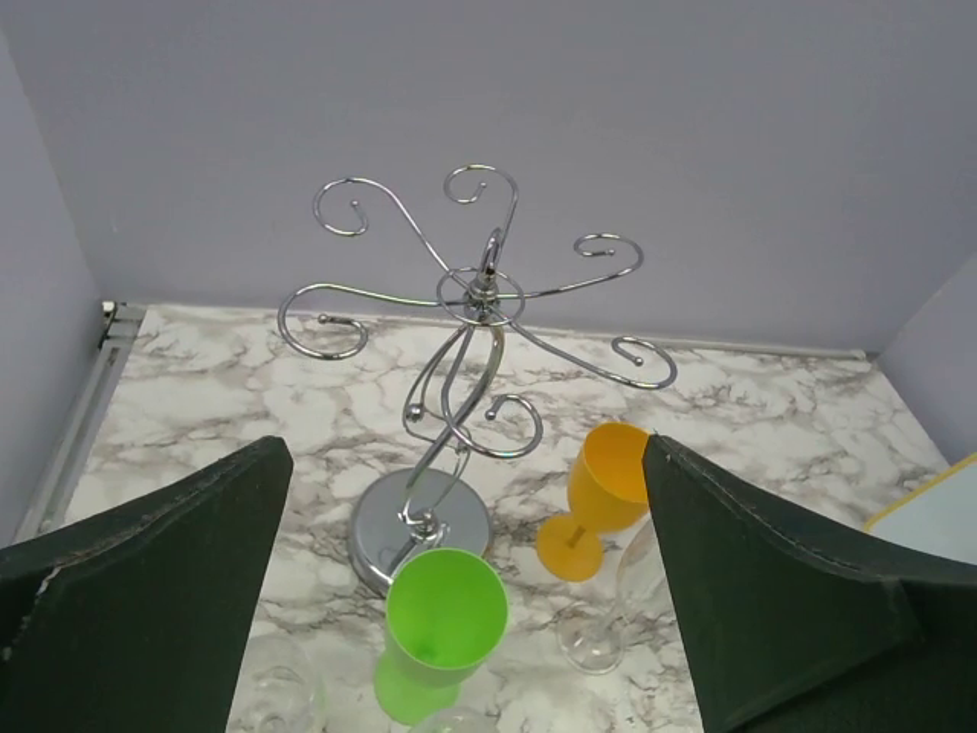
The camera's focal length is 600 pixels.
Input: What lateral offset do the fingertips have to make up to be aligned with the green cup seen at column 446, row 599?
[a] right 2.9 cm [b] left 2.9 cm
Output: b
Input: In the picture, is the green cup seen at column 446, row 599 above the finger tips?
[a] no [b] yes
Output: a
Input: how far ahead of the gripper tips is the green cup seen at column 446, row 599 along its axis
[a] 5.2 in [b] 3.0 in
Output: b
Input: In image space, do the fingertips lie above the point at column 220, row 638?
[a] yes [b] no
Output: a
